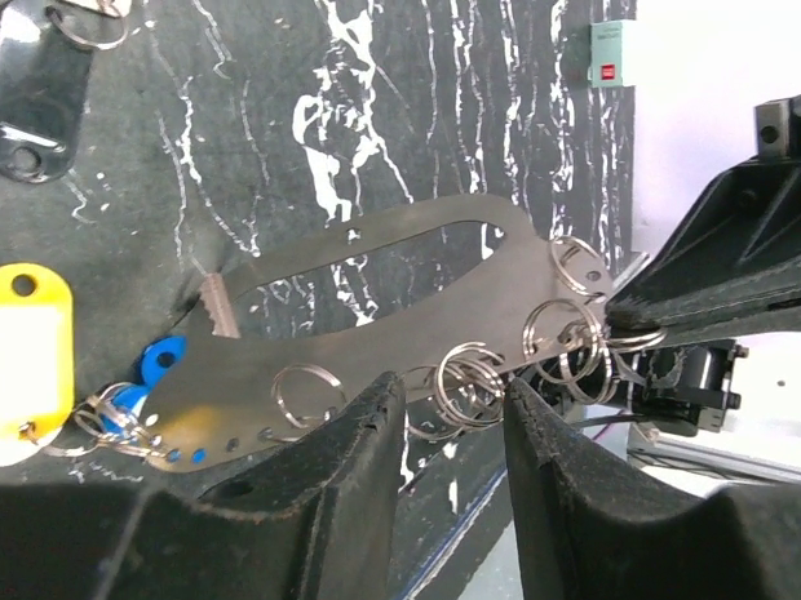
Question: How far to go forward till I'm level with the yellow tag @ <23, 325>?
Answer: 1.2 centimetres.

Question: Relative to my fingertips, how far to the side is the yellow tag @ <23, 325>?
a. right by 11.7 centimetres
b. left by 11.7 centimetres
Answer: b. left by 11.7 centimetres

